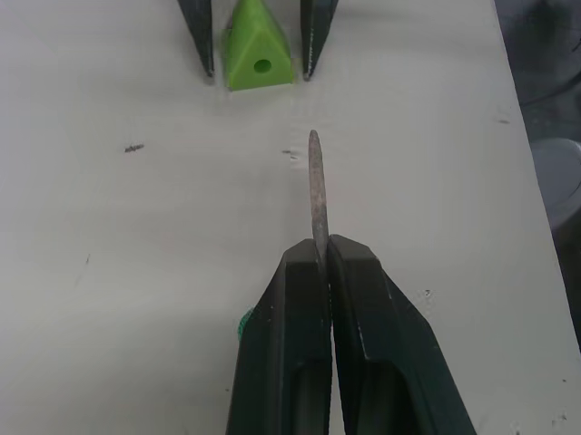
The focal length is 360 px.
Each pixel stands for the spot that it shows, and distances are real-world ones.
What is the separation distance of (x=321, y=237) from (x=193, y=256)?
4.7cm

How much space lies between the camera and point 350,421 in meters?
0.064

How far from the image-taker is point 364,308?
0.066 metres

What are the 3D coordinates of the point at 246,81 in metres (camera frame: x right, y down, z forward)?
(-0.019, -0.057, 0.149)

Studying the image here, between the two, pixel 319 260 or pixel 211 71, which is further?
pixel 211 71

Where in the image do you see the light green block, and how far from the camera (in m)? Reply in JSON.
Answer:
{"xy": [259, 57], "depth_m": 0.142}

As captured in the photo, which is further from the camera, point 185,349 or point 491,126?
point 491,126

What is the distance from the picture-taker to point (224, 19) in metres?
0.164

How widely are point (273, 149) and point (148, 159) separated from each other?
0.048m

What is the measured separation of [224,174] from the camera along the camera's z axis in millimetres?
136

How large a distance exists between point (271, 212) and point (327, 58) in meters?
0.085

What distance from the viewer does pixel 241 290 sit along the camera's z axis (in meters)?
0.116

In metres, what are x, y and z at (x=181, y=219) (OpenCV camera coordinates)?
(-0.039, 0.001, 0.126)

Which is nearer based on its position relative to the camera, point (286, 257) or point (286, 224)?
point (286, 257)

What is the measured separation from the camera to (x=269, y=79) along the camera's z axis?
0.496 feet

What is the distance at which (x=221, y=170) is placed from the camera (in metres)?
0.137

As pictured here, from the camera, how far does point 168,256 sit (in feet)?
0.393

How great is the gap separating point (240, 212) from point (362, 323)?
0.075 metres
